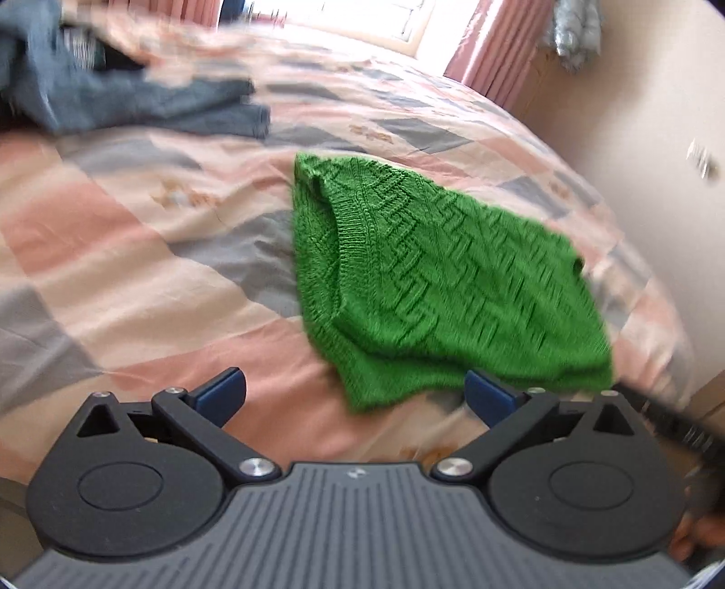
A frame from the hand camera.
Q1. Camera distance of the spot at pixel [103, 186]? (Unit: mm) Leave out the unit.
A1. 269

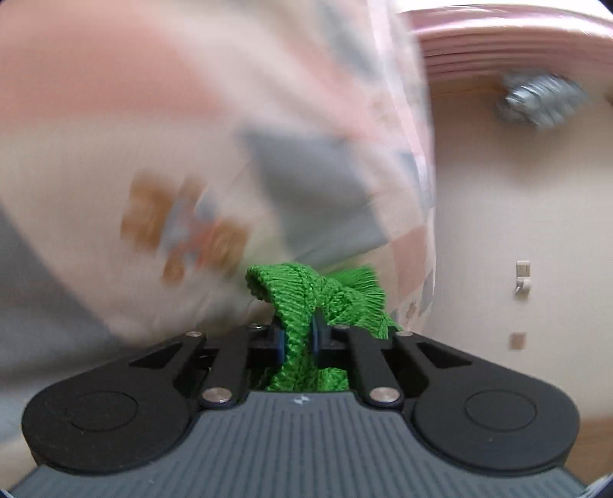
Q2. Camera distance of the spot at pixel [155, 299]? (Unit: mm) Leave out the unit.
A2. 123

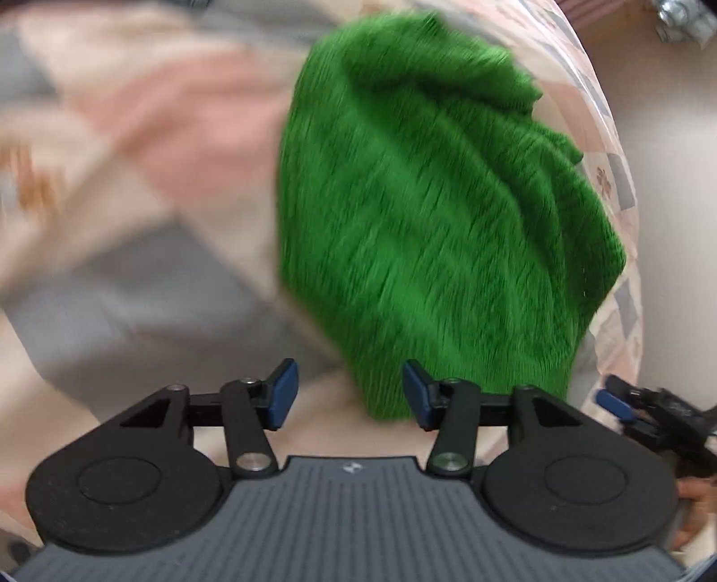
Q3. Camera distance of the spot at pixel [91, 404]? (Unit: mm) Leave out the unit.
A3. 114

